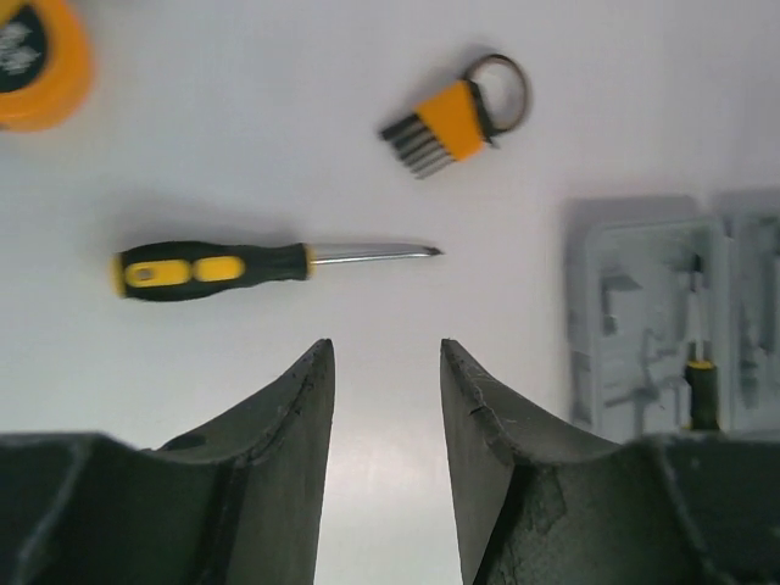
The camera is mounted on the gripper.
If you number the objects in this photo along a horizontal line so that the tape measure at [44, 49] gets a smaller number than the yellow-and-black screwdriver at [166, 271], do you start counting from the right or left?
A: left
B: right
A: left
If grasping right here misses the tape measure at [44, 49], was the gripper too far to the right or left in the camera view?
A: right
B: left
A: right
